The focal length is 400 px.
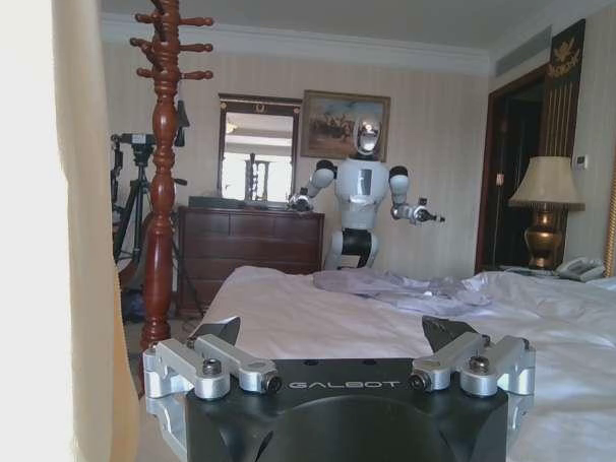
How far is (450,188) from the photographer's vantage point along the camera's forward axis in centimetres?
382.8

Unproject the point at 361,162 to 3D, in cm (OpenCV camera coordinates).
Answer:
(28.4, -36.2, 213.1)

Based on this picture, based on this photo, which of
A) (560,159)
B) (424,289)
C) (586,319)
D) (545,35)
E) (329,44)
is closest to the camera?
(586,319)

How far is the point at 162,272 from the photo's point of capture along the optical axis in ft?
4.434

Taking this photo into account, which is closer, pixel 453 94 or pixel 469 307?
pixel 469 307

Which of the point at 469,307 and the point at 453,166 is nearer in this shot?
the point at 469,307

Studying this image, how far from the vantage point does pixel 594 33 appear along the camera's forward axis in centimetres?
253.2

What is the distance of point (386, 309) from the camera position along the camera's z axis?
4.120 ft

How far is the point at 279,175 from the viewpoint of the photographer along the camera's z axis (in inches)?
143.49

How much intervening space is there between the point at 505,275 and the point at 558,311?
1.516ft

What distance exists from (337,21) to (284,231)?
183.5cm

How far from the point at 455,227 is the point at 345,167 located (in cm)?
210.2

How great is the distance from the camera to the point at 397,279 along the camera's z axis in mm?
1527

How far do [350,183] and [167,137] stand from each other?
1.057m

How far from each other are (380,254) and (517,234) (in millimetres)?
1272

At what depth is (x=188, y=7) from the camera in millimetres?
3262

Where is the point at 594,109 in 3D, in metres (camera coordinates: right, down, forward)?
(1.806, -0.771, 2.497)

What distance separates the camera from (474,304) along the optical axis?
1.262m

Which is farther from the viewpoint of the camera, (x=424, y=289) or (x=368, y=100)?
(x=368, y=100)

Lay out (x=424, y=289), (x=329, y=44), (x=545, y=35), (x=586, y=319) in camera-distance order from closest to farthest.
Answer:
(x=586, y=319)
(x=424, y=289)
(x=545, y=35)
(x=329, y=44)

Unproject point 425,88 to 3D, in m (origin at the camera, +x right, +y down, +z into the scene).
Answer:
(1.105, -1.339, 3.752)

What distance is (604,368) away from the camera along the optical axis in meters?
0.811

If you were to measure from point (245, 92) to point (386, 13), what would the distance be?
136.5 cm
